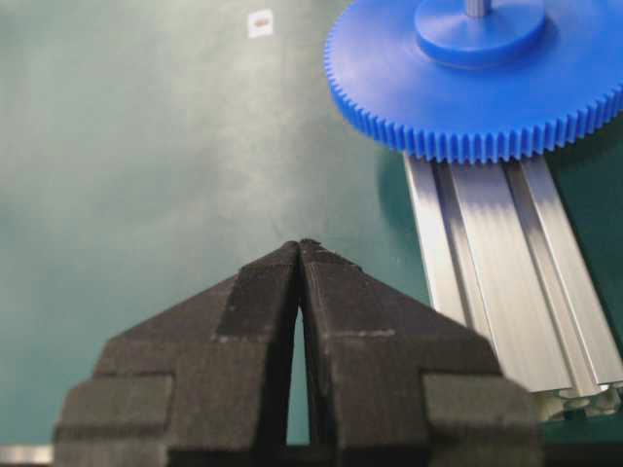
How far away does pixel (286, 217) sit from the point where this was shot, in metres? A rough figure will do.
Close to 0.33 m.
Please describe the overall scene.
A dark gripper with its fingers close together extends upward from the bottom edge over a smooth, dark green surface. At the upper right, a large blue gear with a raised hub and a metal shaft sits over a silver, grooved rail. A small pale square with a dark spot at its centre lies near the top of the view.
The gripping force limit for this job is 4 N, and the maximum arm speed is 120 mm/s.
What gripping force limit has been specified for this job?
The specified gripping force limit is 4 N.
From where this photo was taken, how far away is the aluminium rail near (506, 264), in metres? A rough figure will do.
0.26 m or so.
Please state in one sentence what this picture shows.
The picture shows a blue toothed gear mounted above a grooved metal rail on a dark green surface, with dark gripper fingers in the foreground.
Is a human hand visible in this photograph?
No, none is visible.
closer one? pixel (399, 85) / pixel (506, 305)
Pretty sure it's pixel (506, 305).
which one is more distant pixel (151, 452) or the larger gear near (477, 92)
The larger gear near (477, 92) is more distant.
